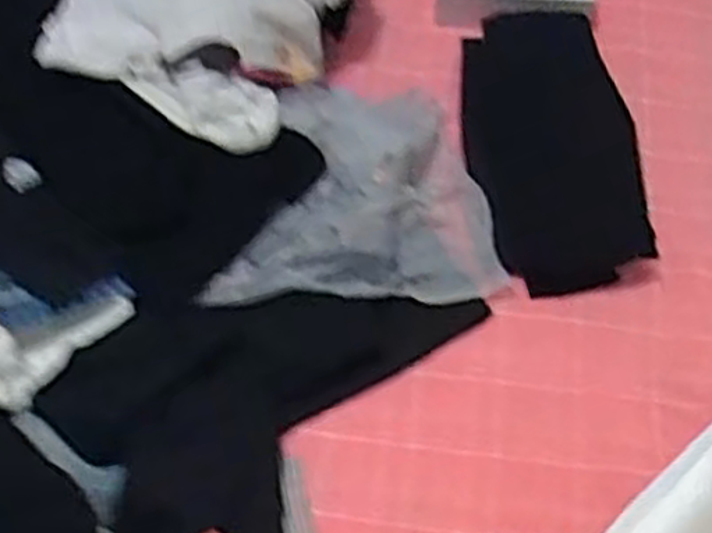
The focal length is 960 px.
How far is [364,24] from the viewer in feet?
3.91

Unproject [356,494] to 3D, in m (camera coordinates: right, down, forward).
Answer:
(0.000, 0.216, 0.925)

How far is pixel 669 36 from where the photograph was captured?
117.3cm

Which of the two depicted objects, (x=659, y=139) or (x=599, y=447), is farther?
(x=659, y=139)

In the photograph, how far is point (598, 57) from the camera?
3.728 ft

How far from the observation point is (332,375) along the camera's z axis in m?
0.96

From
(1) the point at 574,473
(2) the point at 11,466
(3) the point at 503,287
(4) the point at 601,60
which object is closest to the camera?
(2) the point at 11,466

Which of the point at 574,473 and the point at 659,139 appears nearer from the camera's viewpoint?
the point at 574,473

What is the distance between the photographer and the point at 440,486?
3.046 feet

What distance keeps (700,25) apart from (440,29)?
1.064 ft

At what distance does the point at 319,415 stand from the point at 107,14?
46.7cm

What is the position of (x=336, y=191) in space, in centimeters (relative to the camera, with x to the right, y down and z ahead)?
(-2.0, -7.6, 96.8)

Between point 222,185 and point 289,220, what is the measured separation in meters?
0.08

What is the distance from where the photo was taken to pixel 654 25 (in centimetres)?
117.3

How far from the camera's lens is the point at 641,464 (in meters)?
0.92

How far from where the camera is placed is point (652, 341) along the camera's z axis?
983mm

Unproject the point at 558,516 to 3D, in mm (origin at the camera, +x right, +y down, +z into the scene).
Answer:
(187, 231, 905)

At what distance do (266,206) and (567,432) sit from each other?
37.3cm

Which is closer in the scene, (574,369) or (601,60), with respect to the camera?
(574,369)

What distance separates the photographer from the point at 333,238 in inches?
37.77

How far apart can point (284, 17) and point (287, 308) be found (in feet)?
1.06

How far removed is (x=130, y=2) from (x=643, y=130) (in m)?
0.59

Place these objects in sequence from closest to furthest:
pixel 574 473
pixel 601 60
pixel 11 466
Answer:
pixel 11 466
pixel 574 473
pixel 601 60
